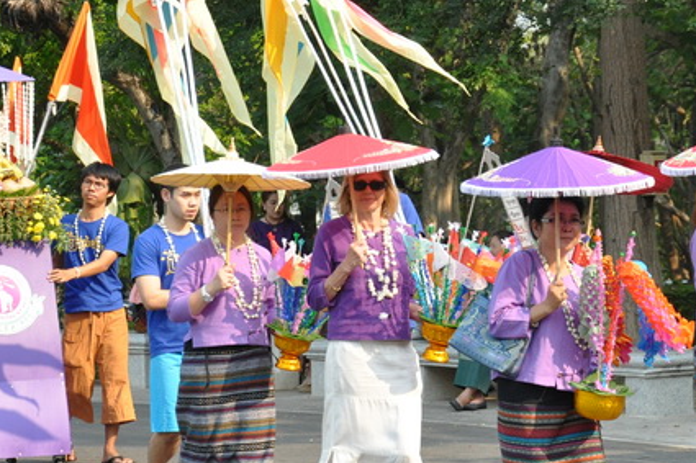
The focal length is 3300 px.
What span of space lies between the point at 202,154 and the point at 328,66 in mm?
2115

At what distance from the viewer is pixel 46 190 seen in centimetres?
2202

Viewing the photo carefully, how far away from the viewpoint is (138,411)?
31.3m

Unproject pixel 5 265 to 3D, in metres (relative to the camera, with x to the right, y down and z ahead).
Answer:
(-2.21, 0.22, 21.37)

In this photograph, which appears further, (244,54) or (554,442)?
(244,54)

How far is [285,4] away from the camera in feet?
61.1

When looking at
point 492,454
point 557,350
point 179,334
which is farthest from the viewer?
point 492,454

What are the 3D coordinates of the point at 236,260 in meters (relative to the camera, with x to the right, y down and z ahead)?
(-0.52, 0.14, 15.58)

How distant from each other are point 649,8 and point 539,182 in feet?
91.1

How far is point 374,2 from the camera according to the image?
36507 millimetres

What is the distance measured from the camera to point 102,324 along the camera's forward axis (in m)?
22.4

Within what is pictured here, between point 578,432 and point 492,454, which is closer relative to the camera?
point 578,432

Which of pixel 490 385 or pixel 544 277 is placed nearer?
pixel 544 277

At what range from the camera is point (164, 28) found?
18.2 meters

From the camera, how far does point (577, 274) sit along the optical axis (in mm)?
12704

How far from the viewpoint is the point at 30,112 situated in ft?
79.7

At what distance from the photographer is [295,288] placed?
15734 millimetres

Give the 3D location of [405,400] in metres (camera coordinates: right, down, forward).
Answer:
(0.25, 0.73, 14.32)

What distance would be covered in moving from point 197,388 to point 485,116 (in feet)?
130

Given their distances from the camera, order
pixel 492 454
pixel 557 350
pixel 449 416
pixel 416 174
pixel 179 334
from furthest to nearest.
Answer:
1. pixel 416 174
2. pixel 449 416
3. pixel 492 454
4. pixel 179 334
5. pixel 557 350

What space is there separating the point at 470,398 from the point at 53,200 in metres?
8.19

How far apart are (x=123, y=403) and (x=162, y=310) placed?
4661mm

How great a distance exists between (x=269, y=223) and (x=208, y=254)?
37.1 feet
